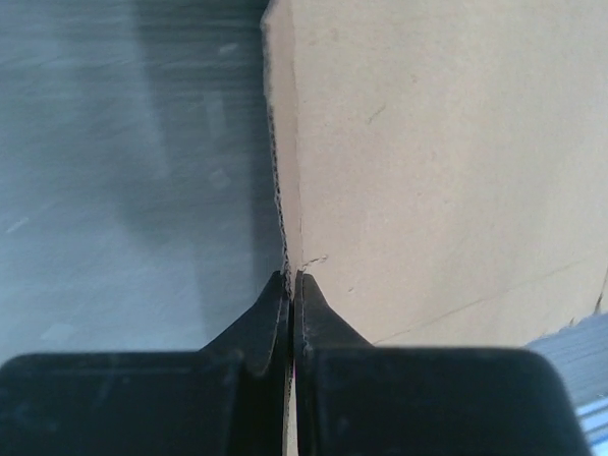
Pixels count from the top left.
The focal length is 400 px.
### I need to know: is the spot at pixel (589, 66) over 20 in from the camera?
no

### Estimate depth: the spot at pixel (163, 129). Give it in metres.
It's 0.15 m away.

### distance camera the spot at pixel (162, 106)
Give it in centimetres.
The camera is 15 cm from the spot at pixel (162, 106).

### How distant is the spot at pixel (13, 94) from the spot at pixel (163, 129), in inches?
It comes to 2 in.

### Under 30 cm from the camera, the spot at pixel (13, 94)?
yes

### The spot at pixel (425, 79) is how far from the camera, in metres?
The camera is 0.19 m from the spot at pixel (425, 79).

